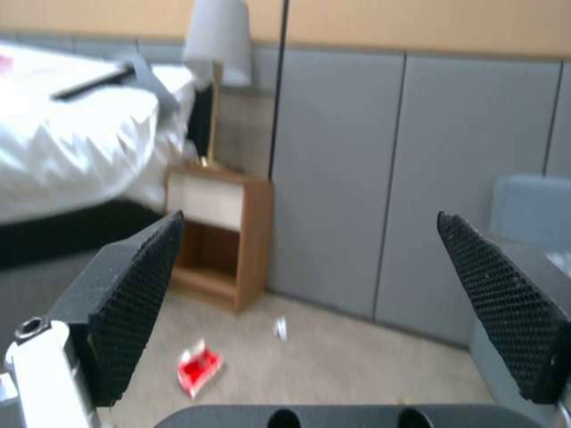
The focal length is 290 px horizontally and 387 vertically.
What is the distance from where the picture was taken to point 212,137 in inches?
52.09

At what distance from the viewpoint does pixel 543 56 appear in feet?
3.40

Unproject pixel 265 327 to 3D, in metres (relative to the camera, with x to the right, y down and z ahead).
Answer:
(-0.080, 0.324, 1.121)

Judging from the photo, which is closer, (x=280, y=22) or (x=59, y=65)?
(x=59, y=65)

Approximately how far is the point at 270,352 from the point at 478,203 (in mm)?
907

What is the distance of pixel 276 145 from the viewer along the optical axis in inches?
54.58

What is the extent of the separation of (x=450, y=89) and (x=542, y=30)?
31.4 centimetres

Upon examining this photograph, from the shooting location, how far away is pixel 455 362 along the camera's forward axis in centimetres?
106.3

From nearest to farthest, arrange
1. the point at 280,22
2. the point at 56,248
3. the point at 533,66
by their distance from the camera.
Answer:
the point at 56,248
the point at 533,66
the point at 280,22

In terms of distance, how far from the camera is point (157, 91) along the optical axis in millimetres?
1160

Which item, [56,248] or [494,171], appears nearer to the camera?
[56,248]

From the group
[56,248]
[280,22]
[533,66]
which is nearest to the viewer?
[56,248]

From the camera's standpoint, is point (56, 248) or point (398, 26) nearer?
point (56, 248)

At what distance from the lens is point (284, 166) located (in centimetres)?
138.4

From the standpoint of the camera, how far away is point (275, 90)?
1.37 metres

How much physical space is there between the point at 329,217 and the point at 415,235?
0.37 m

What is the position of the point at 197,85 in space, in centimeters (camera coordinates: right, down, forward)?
(-42.7, -46.7, 138.9)

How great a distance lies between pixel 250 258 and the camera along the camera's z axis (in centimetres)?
123.6

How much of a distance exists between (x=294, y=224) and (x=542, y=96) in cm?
101.6

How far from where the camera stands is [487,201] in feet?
3.68

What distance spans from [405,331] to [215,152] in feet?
3.58

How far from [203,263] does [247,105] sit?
2.050 feet

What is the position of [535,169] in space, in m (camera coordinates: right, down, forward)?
(0.919, -0.129, 1.063)
